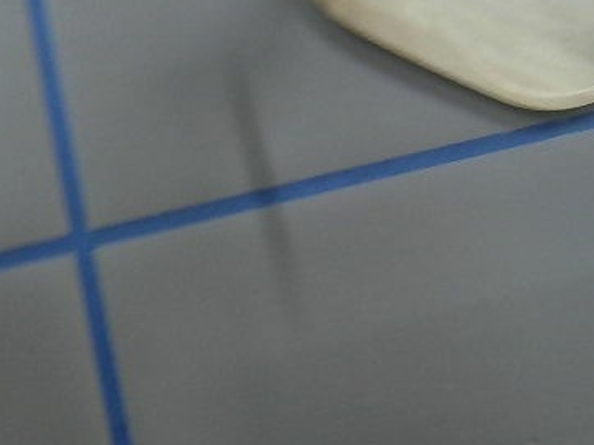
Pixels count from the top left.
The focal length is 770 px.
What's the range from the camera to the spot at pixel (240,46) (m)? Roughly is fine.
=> roughly 0.42 metres
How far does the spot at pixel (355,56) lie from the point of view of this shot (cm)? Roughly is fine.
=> roughly 42 centimetres
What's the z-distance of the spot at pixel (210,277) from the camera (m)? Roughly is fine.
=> roughly 0.40 metres
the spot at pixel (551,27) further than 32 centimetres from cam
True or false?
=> true
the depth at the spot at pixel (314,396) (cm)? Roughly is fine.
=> roughly 40 centimetres
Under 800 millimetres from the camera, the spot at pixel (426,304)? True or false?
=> true
